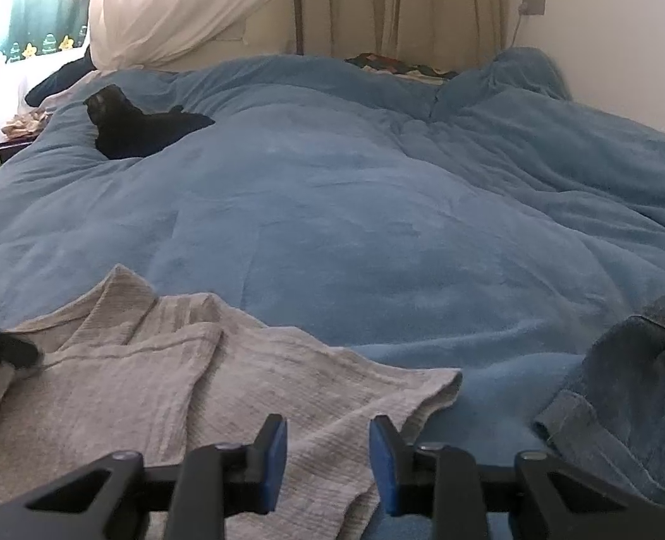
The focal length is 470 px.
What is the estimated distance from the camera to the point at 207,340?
12.88 inches

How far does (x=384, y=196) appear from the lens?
0.511 metres

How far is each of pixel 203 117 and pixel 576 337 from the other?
1.135 m

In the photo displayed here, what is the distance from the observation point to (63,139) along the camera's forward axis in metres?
1.246

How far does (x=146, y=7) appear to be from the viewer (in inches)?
67.31

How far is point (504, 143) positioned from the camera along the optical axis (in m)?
1.146

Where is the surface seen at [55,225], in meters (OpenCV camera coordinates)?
(-0.427, -0.077, 0.635)

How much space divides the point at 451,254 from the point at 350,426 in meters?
0.228

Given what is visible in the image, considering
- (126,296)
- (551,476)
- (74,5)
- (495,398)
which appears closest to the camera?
(551,476)

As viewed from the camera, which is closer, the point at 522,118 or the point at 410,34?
the point at 522,118

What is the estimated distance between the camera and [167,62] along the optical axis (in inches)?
71.22

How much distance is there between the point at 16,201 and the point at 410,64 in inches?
65.09

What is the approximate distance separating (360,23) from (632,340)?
188.9 centimetres

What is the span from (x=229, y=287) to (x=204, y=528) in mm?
347

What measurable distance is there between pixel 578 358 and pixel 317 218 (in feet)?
0.929

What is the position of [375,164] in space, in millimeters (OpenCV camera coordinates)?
(58, -143, 624)

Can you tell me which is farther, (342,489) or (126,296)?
(126,296)

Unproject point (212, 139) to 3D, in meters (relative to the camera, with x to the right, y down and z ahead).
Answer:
(-0.240, -0.265, 0.899)

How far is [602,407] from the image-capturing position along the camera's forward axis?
251 millimetres

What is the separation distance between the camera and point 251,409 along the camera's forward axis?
0.256m

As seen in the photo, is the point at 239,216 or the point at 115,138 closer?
the point at 239,216

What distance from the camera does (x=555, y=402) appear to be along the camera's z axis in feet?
0.840

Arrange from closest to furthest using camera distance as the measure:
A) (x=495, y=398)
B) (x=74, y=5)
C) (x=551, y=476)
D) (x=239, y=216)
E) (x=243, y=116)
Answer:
(x=551, y=476), (x=495, y=398), (x=239, y=216), (x=243, y=116), (x=74, y=5)
